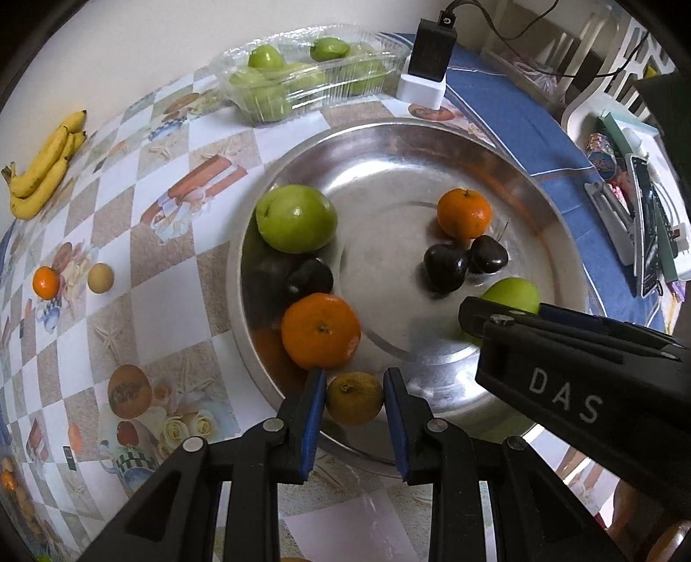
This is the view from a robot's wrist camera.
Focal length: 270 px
The steel bowl seen at (390, 141) is how far from the green fruit seen at (297, 218)?
Answer:
106 mm.
The spot at (430, 143) is how far from the small dull yellow-brown citrus seen at (354, 398)?
Answer:
187 mm.
The spot at (568, 230) is how far from the spot at (460, 204)?
Answer:
95 mm.
The spot at (405, 437) is how far from the spot at (556, 440)?
Answer:
161 mm.
The spot at (480, 428) is how far from the spot at (311, 345)?
Answer:
107 mm.
Need depth of the spot at (568, 230) from the camera.
Answer:
146 mm.
the steel bowl seen at (390, 141) further from lens than the spot at (405, 437)
True or false?
Answer:
True.
How far does the small dull yellow-brown citrus seen at (354, 398) lie from the point of view of this shot?
Answer:
104 mm.
